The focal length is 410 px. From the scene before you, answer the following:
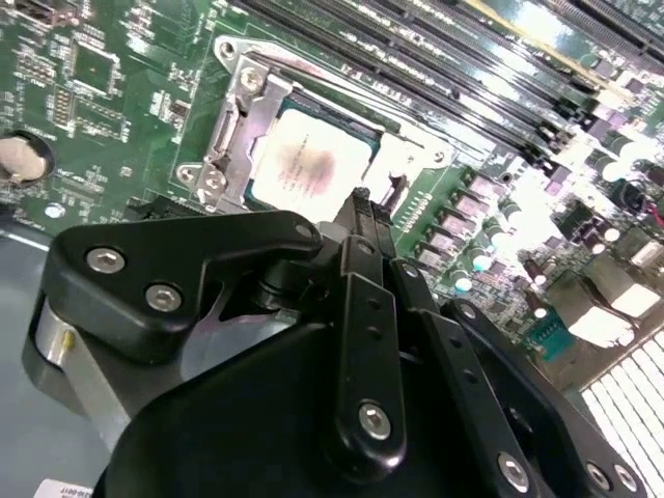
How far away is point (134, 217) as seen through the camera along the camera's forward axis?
17.3cm

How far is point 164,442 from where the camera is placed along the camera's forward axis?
0.05m

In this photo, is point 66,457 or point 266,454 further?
point 66,457

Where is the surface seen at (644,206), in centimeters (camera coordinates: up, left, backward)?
(1.6, -12.7, -16.4)

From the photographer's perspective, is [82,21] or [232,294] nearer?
[232,294]

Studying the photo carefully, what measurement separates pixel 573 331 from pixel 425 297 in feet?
0.38

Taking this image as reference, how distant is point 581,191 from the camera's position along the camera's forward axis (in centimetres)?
18.1

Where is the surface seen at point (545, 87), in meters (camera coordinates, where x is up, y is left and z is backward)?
(0.061, -0.082, -0.155)

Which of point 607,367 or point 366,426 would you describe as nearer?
point 366,426

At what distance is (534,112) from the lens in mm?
161

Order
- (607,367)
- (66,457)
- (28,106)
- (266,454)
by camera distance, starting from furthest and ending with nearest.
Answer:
(607,367) → (28,106) → (66,457) → (266,454)

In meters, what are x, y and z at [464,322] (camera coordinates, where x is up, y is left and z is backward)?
(-0.021, -0.037, -0.113)

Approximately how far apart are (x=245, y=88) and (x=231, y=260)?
92mm

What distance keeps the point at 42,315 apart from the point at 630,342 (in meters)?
0.22

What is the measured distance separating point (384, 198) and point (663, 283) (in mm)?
129

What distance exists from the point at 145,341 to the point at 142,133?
5.21 inches

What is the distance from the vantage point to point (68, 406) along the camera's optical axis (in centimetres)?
7.9

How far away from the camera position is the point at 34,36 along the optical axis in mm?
153

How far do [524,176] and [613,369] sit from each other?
0.10 m

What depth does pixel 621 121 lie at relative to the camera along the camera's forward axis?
16.2 cm

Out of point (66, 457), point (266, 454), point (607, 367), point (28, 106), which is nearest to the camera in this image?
point (266, 454)

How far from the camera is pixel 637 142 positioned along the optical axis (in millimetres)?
160

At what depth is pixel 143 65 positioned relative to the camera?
158mm
